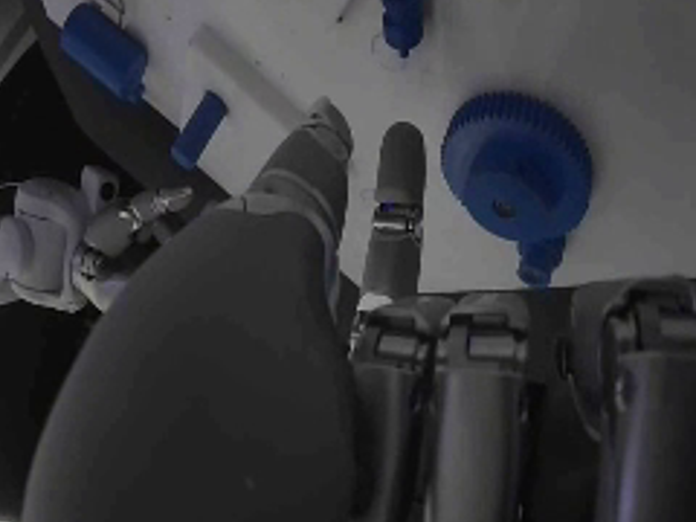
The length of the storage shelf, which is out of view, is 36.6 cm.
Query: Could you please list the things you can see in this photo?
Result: I can see robotic hands, a blue gear, several other blue parts and a long pale bar on a light tabletop.
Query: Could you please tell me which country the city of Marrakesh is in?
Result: Morocco
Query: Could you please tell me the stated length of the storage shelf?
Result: 36.6 cm
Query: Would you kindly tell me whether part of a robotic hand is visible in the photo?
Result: Yes, it is.
Query: Would you mind estimating how wide the blue gear seen at 514,163 is? Give it in mm.
Result: 59 mm
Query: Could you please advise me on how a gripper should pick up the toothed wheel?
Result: Please grip it gently but firmly on opposite sides of its rim, taking care not to damage the teeth.
